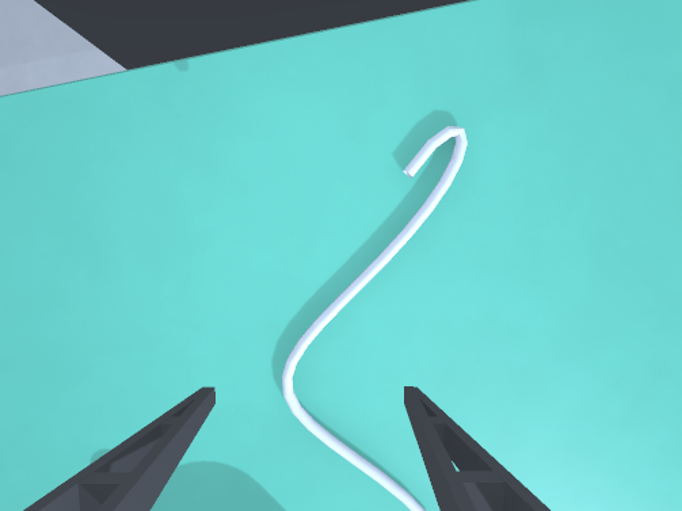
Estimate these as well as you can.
range to point x=229, y=395: 19.8 centimetres.
point x=317, y=232 range from camera: 18.9 centimetres.
point x=221, y=29 depth (from camera): 55.9 centimetres.
distance from point x=380, y=418 to point x=229, y=395: 9.6 centimetres.
point x=621, y=137 distance from lens: 18.9 centimetres.
camera-to-point x=380, y=418 distance: 20.3 centimetres.
